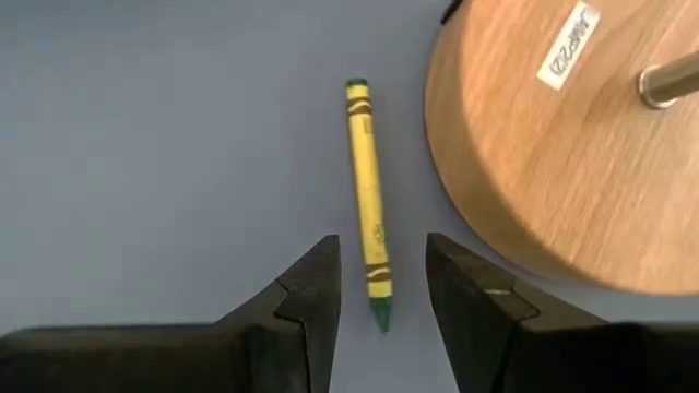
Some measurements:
| fingertip proximity winner the yellow crayon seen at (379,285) vs the wooden disc | The yellow crayon. |
